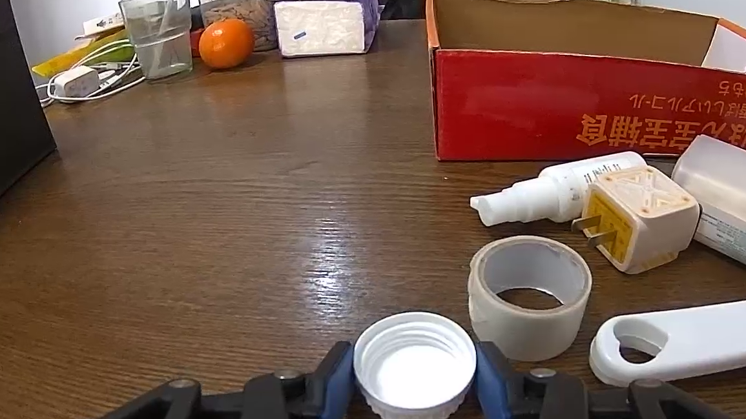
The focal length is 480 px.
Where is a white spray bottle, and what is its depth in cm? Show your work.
Position in the image: (536, 188)
Endpoints: (550, 166), (572, 220)
Size in the image = sqrt((572 - 550)^2 + (220 - 166)^2) = 58 px
Actual size ≈ 2.9 cm
Distance from the camera = focal length * actual size / size in the image = 480 * 2.9 / 58 = 24.0 cm
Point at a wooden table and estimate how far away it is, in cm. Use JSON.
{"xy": [225, 205], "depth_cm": 26.5}
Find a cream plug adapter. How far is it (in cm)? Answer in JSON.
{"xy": [639, 217], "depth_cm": 19.0}
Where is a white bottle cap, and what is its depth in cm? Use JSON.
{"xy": [415, 366], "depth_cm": 15.1}
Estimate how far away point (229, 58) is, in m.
0.48
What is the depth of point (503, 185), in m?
0.27
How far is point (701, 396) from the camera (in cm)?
15.1
